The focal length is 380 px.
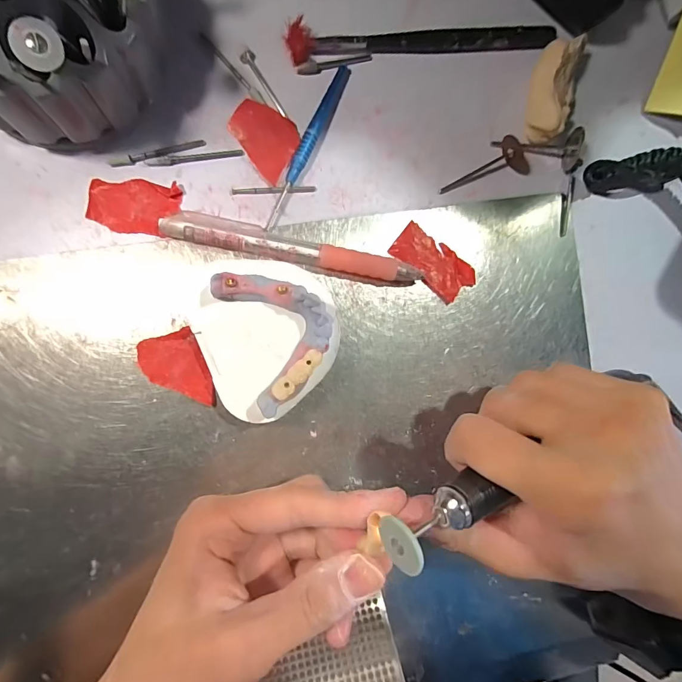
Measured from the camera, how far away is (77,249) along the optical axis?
7.25 inches

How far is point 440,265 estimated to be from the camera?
0.706 feet

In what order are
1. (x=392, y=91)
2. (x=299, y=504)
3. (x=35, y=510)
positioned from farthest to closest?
(x=392, y=91) > (x=35, y=510) > (x=299, y=504)

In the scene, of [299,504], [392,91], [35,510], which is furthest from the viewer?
[392,91]

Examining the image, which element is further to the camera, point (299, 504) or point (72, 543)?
point (72, 543)

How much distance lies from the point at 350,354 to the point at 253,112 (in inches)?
5.30

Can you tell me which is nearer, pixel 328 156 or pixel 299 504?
pixel 299 504

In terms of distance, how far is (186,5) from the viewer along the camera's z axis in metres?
0.19

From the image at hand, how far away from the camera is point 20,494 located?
0.572 ft

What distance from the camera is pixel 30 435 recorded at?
17.6 cm

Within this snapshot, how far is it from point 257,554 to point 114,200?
0.18 metres

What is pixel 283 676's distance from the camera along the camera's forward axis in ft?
0.57

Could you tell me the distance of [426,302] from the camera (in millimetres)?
216

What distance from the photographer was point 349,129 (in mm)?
210

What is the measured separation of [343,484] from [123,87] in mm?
214

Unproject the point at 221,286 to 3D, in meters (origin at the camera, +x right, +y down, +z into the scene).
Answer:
(-0.055, -0.025, 0.171)

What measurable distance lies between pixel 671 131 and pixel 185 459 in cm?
34.2

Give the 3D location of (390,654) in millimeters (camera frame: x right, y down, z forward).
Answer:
(23, 151, 180)

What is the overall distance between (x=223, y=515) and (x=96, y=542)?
8.9 cm

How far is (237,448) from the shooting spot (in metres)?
0.20

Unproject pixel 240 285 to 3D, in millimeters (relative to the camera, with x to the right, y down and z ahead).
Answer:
(-47, -26, 176)

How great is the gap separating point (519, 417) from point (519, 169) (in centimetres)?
14.9

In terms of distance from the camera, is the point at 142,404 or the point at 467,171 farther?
the point at 467,171
